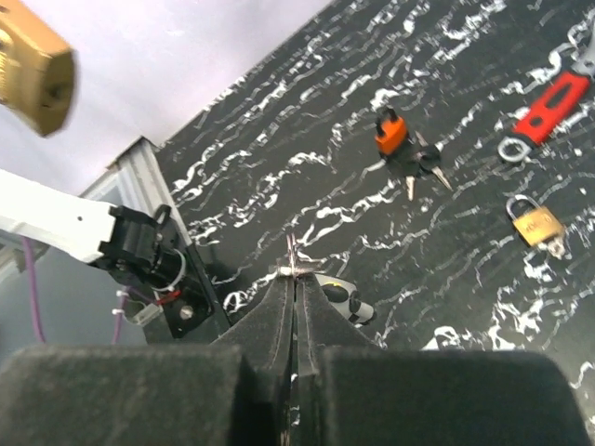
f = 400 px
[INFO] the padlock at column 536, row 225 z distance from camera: 0.41 m
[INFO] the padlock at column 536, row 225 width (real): 0.04 m
